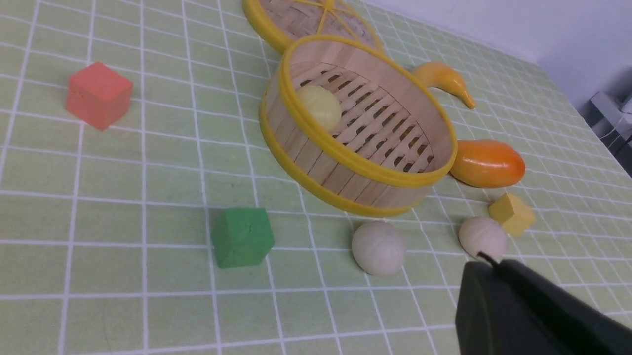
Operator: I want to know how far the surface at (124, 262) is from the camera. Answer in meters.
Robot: approx. 0.311 m
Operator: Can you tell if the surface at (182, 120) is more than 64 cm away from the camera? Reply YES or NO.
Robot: NO
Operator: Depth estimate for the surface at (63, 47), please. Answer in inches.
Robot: approx. 16.1 in
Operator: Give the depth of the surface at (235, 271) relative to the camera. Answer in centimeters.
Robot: approx. 34.7 cm
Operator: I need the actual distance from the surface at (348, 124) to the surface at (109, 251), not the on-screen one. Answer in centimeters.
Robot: approx. 29.0 cm
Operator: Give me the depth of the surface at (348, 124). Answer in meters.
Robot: approx. 0.508 m
